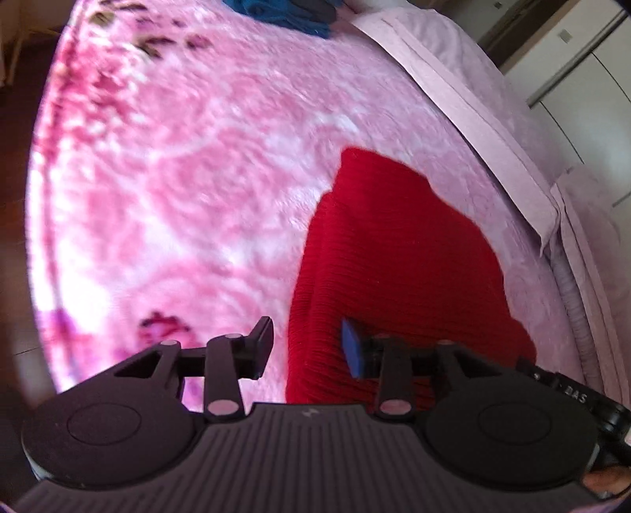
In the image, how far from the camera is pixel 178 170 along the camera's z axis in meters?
0.213

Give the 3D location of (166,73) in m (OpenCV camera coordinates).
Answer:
(-0.158, -0.197, 0.251)

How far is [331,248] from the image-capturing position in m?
0.184

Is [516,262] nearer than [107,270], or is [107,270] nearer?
[107,270]

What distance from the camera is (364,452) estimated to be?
0.046 metres

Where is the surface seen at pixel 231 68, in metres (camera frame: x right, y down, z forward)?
(-0.099, -0.229, 0.304)

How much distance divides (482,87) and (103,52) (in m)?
0.715

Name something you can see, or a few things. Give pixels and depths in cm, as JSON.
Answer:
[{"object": "red ribbed knit sweater", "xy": [398, 252], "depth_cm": 19.4}, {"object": "pink rose-patterned blanket", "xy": [177, 165], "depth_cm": 21.4}]

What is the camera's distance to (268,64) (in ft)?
1.132

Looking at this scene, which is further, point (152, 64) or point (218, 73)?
point (218, 73)

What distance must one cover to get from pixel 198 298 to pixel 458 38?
851 mm

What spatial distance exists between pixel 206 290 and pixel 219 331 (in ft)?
0.095

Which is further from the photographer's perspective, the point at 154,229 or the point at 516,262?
the point at 516,262

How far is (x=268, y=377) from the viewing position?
7.09 inches

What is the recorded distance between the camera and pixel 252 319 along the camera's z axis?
0.193 meters

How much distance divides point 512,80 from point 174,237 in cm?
210.1

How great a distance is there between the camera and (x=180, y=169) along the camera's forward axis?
0.704 ft

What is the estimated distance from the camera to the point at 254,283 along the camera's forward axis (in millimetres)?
206
